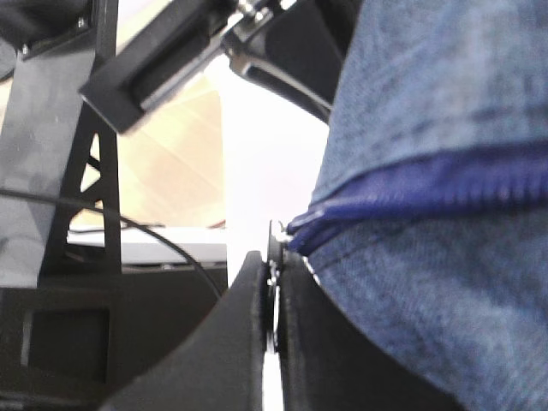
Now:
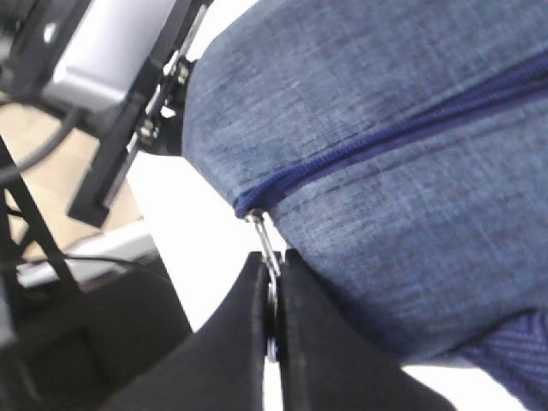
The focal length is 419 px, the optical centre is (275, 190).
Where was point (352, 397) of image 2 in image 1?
on the gripper
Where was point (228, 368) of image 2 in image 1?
on the gripper
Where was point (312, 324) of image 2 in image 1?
on the gripper
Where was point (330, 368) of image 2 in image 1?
on the gripper
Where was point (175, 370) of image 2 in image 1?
on the gripper
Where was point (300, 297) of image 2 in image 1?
on the gripper
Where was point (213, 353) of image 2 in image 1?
on the gripper
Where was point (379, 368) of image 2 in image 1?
on the gripper
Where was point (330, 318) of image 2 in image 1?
on the gripper
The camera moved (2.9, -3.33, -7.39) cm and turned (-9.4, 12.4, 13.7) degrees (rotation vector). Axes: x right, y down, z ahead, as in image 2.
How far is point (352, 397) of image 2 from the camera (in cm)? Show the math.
Match in image 1: it moves with the camera, so can't triangulate
Depth ~ 5.7 cm
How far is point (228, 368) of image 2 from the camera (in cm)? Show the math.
Match in image 1: it moves with the camera, so can't triangulate
Depth ~ 6.6 cm
